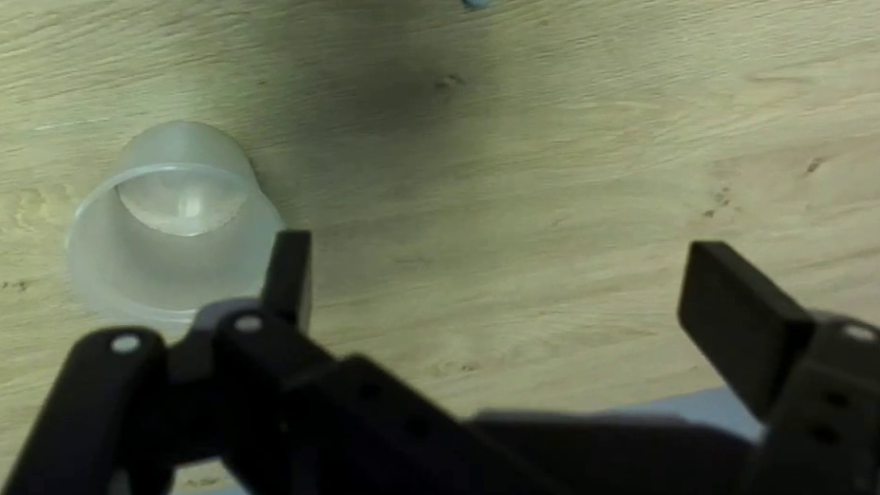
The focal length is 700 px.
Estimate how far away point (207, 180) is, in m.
0.44
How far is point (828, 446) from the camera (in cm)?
8.3
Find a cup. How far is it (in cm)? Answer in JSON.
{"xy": [177, 225], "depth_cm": 45.5}
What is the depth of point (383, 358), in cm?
55.9
